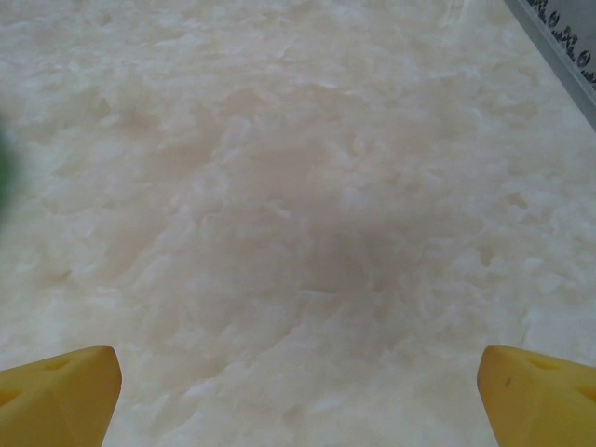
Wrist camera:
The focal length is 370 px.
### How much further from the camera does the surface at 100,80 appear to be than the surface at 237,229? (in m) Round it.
0.07 m

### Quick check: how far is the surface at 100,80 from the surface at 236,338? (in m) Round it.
0.25 m

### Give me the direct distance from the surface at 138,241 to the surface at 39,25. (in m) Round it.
0.27 m

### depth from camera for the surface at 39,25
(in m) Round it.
0.35 m

